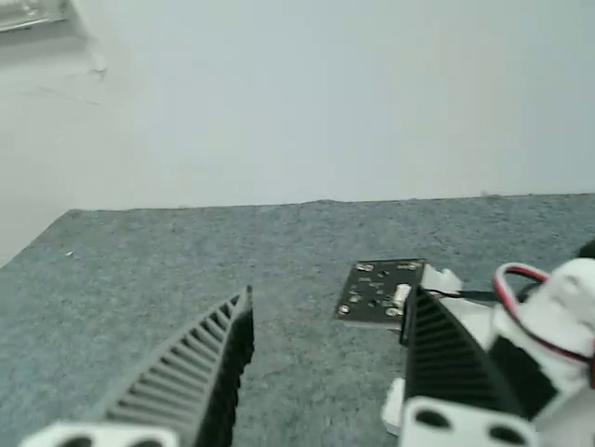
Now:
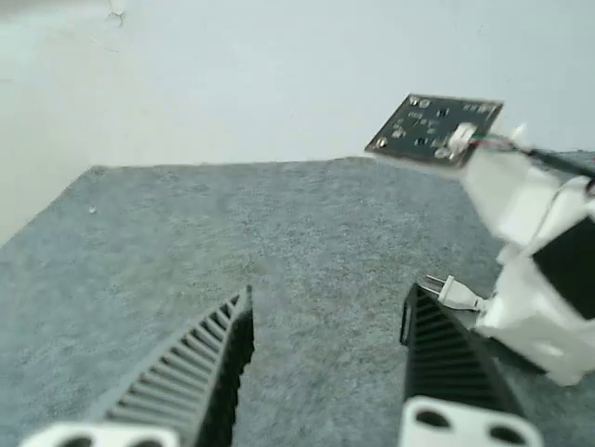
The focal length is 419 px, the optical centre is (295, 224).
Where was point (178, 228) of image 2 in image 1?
[155, 271]
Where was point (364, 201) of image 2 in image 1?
[335, 243]
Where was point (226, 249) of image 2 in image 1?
[203, 290]
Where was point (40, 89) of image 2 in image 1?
[20, 136]
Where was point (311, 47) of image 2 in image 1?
[284, 101]
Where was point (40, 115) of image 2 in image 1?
[18, 160]
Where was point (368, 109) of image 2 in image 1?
[338, 157]
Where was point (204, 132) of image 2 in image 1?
[182, 177]
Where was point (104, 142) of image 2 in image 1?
[82, 186]
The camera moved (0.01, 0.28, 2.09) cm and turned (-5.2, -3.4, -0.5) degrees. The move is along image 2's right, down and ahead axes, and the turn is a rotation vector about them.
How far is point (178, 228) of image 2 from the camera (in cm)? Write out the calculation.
Same point in image 1: (155, 271)
Lens distortion: small
With the camera's turn undone = (155, 271) rotated by (5.2, 3.4, 0.5) degrees = (183, 231)
Shift in x = 183 - 178 = 5 px, too small to triangulate
Estimated depth ~ 43.6 cm
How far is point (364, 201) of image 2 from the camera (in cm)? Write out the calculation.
Same point in image 1: (335, 243)
Lens distortion: small
With the camera's turn undone = (335, 243) rotated by (5.2, 3.4, 0.5) degrees = (360, 205)
Shift in x = 360 - 364 = -4 px, too small to triangulate
Estimated depth ~ 42.4 cm
